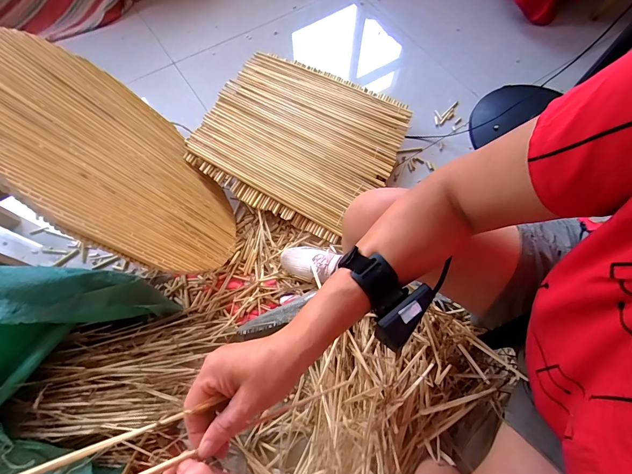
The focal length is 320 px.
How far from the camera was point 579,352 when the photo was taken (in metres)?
0.274

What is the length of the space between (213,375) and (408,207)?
0.243 m

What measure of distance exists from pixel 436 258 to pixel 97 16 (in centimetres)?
164.7

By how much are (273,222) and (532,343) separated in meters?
0.693

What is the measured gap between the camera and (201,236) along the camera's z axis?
0.696 metres

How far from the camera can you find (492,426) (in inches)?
27.00

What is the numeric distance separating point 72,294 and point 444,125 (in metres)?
1.149

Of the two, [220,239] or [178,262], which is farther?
[220,239]

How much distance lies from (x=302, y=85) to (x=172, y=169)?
0.494 metres

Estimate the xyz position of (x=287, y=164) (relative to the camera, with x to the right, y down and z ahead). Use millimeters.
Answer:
(-81, -206, 908)

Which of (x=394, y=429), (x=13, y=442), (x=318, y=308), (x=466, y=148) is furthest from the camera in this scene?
(x=466, y=148)

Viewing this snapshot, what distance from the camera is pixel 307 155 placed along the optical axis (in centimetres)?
92.1

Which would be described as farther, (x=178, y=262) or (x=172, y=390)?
(x=172, y=390)

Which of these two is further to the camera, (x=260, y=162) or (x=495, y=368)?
(x=260, y=162)

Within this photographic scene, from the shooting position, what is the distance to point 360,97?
974 millimetres

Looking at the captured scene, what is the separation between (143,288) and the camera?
2.345 ft

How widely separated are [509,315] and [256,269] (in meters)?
0.573

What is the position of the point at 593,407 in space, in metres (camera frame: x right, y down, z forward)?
(0.230, 0.141, 0.263)

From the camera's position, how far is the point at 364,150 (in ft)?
3.073

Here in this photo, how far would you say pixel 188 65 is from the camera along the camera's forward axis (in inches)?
45.87

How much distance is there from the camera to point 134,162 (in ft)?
2.174

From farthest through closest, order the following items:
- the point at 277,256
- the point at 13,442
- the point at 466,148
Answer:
the point at 466,148 > the point at 277,256 > the point at 13,442

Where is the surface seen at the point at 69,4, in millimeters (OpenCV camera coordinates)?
(-940, -885, 1210)
